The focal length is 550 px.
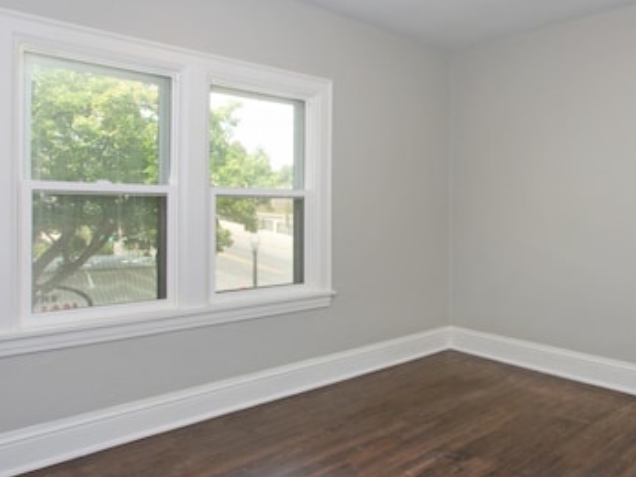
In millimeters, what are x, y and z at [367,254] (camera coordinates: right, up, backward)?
(416, -119, -4323)

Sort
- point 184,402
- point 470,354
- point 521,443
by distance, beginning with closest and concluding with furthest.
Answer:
point 521,443, point 184,402, point 470,354

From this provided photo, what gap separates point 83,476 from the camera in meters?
2.90

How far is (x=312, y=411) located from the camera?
3.54 m

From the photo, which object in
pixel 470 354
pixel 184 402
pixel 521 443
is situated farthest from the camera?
pixel 470 354

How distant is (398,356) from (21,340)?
8.57 feet

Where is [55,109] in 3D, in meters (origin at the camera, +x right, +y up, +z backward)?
(-1.31, 0.67, -3.09)

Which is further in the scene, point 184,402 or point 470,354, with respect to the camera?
point 470,354

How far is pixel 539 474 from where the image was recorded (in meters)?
2.55

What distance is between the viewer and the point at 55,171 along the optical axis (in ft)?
10.2

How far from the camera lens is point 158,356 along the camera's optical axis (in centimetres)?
339

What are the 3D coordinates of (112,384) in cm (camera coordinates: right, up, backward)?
(-106, -77, -324)

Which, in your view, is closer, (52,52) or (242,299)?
(52,52)

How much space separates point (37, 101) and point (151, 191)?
0.70 metres

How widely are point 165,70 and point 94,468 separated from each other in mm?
2134

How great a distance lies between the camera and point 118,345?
3.26m

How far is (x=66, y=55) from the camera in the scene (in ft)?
10.0

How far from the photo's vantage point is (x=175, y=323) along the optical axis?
3.43m

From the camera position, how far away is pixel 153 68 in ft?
10.9

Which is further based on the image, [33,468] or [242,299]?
[242,299]

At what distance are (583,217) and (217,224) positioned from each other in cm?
259

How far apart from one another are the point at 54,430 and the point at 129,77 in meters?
1.88

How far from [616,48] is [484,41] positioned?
3.91 feet
